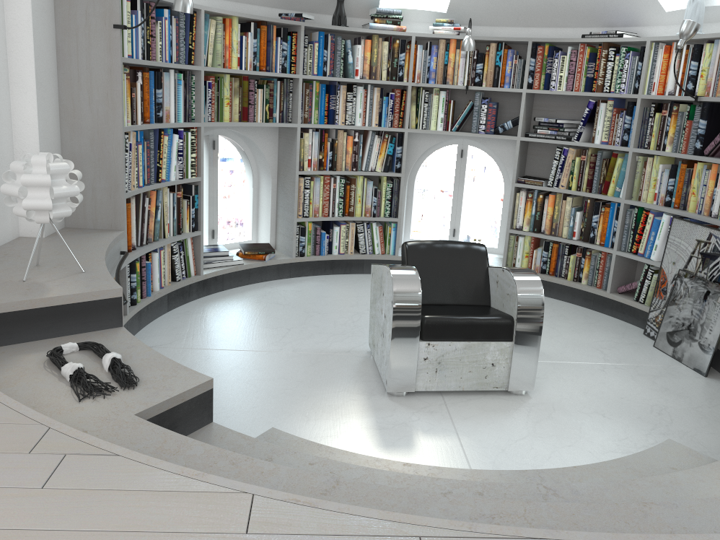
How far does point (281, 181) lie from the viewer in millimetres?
5400

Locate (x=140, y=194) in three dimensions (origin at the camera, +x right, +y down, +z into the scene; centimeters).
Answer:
(-139, -48, 403)

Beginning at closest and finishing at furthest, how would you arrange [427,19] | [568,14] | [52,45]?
[52,45]
[568,14]
[427,19]

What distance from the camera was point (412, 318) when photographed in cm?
329

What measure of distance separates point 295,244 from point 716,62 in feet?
10.8

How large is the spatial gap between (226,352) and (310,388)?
26.2 inches

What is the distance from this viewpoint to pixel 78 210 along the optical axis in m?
3.66

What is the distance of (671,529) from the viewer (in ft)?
5.41

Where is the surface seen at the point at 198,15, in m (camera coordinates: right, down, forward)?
(-1.08, -1.71, 4.24)

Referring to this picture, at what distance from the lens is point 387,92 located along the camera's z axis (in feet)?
17.9

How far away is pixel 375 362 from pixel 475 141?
111 inches

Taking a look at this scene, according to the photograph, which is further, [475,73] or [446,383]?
[475,73]

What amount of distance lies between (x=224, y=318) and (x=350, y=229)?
1590 millimetres

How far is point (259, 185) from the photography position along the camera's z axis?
5571 millimetres

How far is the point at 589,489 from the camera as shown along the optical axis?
2100mm

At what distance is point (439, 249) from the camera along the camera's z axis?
150 inches

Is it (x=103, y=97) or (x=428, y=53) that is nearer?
(x=103, y=97)

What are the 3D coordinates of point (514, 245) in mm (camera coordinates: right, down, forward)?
(1314, -213, 5457)

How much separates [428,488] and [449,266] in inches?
75.0

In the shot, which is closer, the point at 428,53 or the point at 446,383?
the point at 446,383

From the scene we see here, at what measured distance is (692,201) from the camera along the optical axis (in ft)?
14.1

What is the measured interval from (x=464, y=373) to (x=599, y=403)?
76 cm

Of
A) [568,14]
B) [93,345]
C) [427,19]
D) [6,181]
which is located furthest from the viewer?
[427,19]
